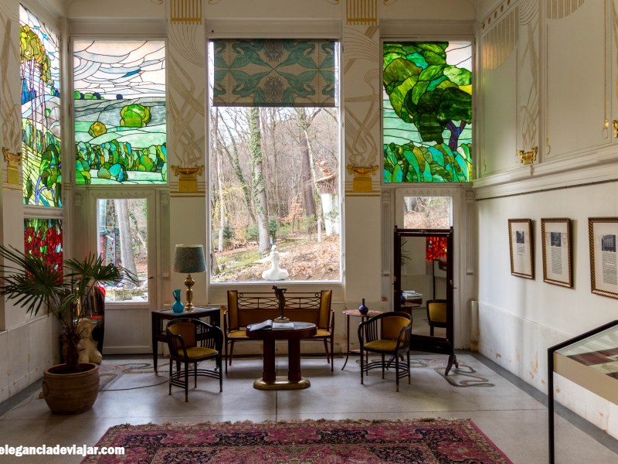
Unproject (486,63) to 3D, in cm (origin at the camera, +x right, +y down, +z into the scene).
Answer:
(277, -264, 843)

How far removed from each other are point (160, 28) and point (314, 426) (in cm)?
672

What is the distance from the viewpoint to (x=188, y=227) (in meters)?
8.43

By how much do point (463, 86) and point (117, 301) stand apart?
6696 mm

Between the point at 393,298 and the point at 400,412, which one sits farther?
the point at 393,298

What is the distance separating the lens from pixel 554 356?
4.34 metres

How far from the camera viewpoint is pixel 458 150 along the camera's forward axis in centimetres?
890

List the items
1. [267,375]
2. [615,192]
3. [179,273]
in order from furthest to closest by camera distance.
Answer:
[179,273] → [267,375] → [615,192]

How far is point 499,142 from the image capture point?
7.86m

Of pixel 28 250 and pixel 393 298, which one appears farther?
pixel 393 298

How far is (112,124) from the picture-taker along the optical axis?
863 cm

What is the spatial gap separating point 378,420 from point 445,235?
9.77 ft

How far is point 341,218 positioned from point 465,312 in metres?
2.56

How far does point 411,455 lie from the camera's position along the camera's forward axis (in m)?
4.70

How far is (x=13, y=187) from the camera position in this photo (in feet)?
21.3

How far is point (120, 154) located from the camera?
28.5 ft

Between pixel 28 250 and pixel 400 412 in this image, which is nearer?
pixel 400 412

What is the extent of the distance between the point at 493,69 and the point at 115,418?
702 cm

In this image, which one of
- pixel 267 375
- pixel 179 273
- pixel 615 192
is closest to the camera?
pixel 615 192

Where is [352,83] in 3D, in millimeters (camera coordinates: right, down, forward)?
(699, -2374, 8601)

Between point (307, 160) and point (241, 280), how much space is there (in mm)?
2278

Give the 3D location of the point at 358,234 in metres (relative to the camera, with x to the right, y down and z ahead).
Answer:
(0.79, 0.04, 8.61)

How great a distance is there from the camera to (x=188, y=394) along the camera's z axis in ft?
21.2
